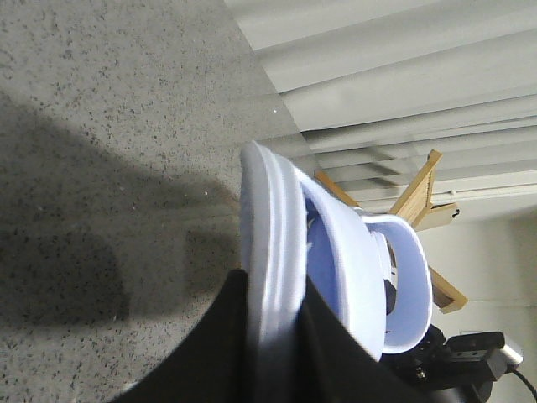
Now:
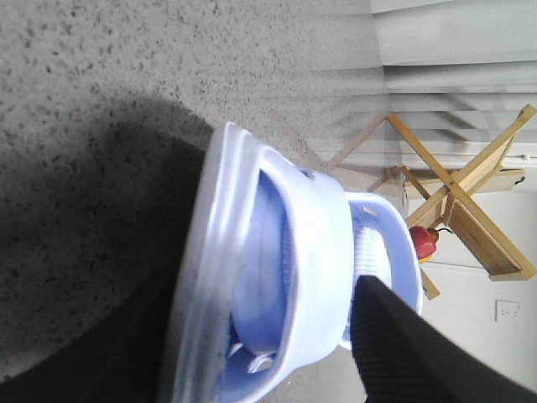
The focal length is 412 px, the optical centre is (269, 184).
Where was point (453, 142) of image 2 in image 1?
[385, 187]
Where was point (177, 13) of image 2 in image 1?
[54, 152]
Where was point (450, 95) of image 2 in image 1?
[369, 148]
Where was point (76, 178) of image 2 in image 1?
out of view
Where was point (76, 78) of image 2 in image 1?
out of view
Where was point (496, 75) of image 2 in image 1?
[401, 128]
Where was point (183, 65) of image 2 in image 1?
[63, 189]
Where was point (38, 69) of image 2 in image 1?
out of view
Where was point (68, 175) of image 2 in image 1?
out of view
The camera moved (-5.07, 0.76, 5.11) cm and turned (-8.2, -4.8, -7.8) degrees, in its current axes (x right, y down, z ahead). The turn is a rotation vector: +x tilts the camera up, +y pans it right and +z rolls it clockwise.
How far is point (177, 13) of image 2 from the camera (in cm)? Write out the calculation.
Match in image 1: (54, 152)
Lens distortion: small
Without the rotation = (54, 152) rotated by (8.2, 4.8, 7.8) degrees = (101, 68)
Shift in x = 101 - 177 = -76 px
Pixels from centre = 101 - 269 = -168 px
Depth = (focal length * move right - pixels from centre * move ahead) / shift = (412 * (-5.07) - (-168) * 5.11) / (-76) = (-2088.84 - (-858.48)) / (-76) = -1230.36 / (-76) = 16.2 cm
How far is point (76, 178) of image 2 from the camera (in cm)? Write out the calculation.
Match in image 1: out of view, so can't triangulate
Depth by eye ≈ 12.7 cm
